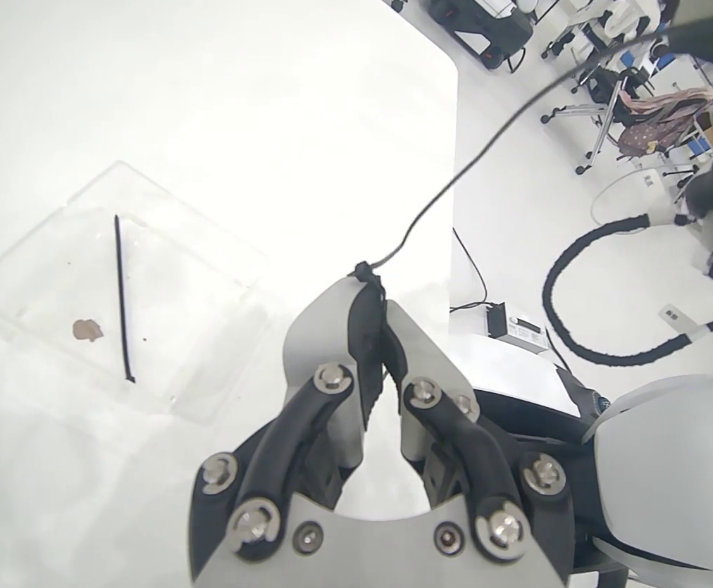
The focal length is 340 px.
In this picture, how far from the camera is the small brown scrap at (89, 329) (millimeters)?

181 mm

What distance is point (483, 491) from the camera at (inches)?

2.5 in

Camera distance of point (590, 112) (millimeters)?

2427 mm

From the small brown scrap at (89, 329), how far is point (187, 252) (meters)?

0.069 m

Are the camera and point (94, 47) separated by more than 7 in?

yes

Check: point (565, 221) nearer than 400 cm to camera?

yes

